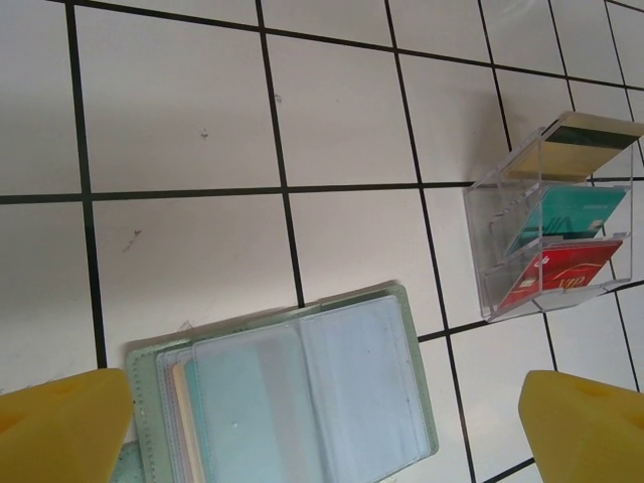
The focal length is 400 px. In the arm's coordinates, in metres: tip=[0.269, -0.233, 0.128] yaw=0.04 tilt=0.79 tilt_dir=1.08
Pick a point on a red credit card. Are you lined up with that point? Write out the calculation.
Red credit card: at (571, 266)
Going straight down, the gripper lands at: (217, 356)
Offset right in the picture ≈ 0.227 m
Offset up in the picture ≈ 0.053 m
Picture right, in the arm's axes = (cos(yaw), sin(yaw)) = (cos(0.04), sin(0.04)) = (0.999, 0.040)
Picture up, in the arm's axes = (-sin(yaw), cos(yaw)) = (-0.040, 0.999)
Move = offset right * picture right + offset up * picture up = 0.227 * (0.999, 0.040) + 0.053 * (-0.040, 0.999) = (0.225, 0.062) m
Target = tip + move = (0.269, -0.233) + (0.225, 0.062) = (0.494, -0.171) m
Length of the move = sqrt(0.225^2 + 0.062^2) = 0.233 m
Lined up (within 0.02 m)? 0.233 >= 0.02, so no
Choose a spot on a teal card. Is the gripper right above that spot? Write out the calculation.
Teal card: at (576, 210)
Going straight down, the gripper lands at: (217, 356)
Offset right in the picture ≈ 0.220 m
Offset up in the picture ≈ 0.088 m
Picture right, in the arm's axes = (cos(yaw), sin(yaw)) = (cos(0.04), sin(0.04)) = (0.999, 0.040)
Picture up, in the arm's axes = (-sin(yaw), cos(yaw)) = (-0.040, 0.999)
Move = offset right * picture right + offset up * picture up = 0.220 * (0.999, 0.040) + 0.088 * (-0.040, 0.999) = (0.216, 0.097) m
Target = tip + move = (0.269, -0.233) + (0.216, 0.097) = (0.485, -0.136) m
Length of the move = sqrt(0.216^2 + 0.097^2) = 0.237 m
Lined up (within 0.02 m)? 0.237 >= 0.02, so no
